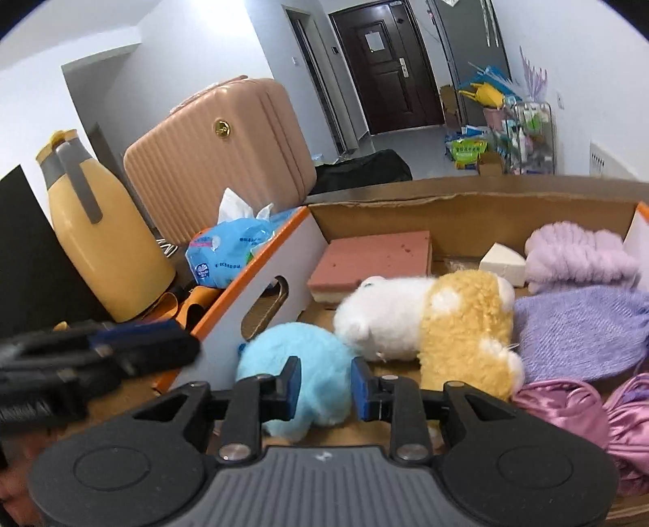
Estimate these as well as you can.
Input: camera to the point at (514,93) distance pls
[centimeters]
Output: 143.5 cm.
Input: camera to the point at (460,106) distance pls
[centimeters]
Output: 215.5 cm.
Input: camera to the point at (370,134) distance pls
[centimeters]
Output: 416.9 cm.
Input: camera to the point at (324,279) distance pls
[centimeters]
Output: 25.6 cm.
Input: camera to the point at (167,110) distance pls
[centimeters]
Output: 248.8 cm.
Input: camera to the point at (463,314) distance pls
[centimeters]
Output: 14.8 cm.
